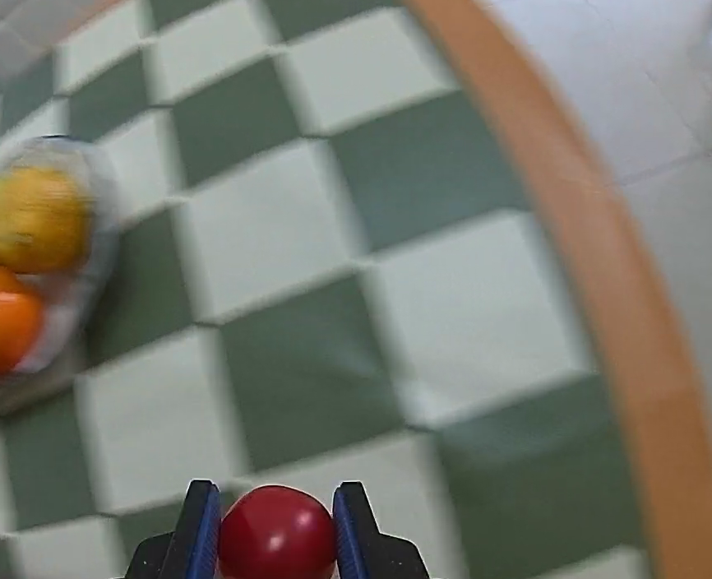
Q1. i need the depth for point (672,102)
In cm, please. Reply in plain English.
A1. The estimated depth of point (672,102) from the camera is 98.8 cm.

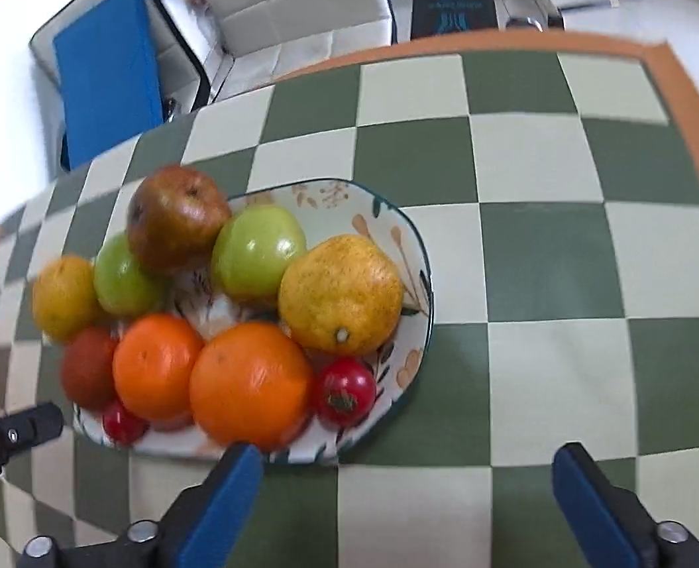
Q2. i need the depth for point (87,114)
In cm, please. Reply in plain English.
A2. The estimated depth of point (87,114) from the camera is 78.6 cm.

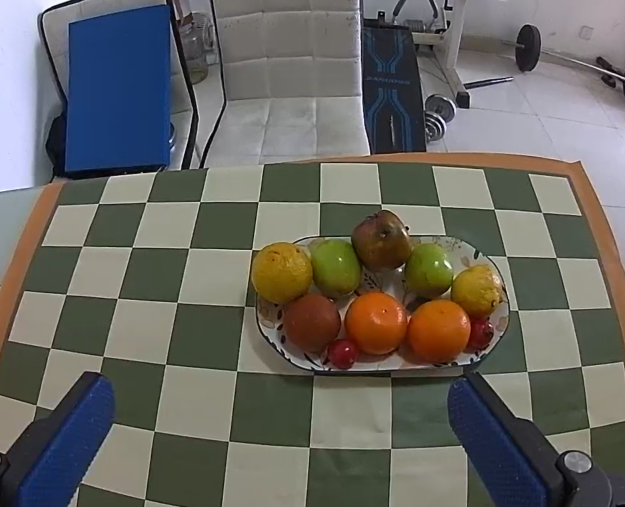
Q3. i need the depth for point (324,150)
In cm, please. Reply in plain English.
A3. The estimated depth of point (324,150) from the camera is 100.8 cm.

